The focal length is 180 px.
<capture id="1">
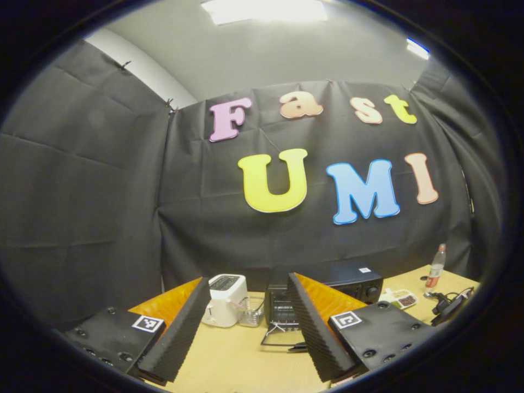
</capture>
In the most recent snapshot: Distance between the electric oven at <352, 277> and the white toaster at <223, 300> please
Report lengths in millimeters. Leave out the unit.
389

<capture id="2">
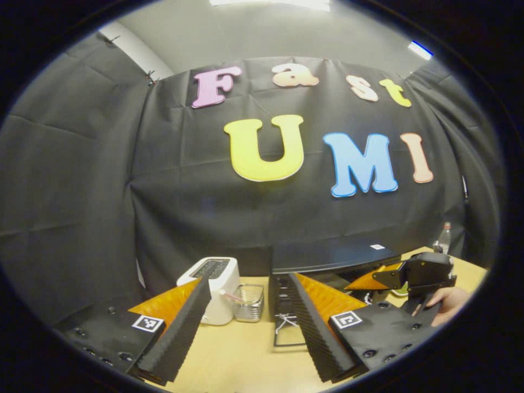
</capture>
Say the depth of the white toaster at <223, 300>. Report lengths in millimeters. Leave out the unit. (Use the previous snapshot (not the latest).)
426

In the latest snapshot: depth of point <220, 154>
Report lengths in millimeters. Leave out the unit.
710

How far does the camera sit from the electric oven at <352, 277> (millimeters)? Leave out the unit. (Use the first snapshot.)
415

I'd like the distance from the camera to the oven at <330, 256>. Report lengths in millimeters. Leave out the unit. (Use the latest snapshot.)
415

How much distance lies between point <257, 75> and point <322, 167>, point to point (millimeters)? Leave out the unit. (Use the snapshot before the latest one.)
2151

